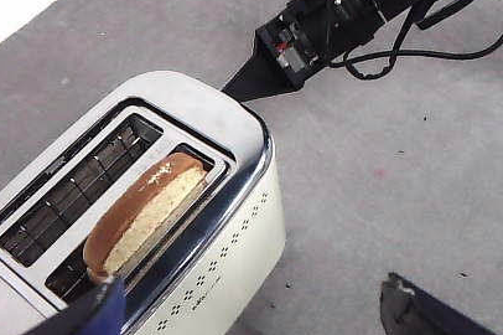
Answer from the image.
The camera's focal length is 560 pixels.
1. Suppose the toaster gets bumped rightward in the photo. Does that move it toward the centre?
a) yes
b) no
a
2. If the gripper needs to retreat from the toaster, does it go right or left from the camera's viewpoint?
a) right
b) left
a
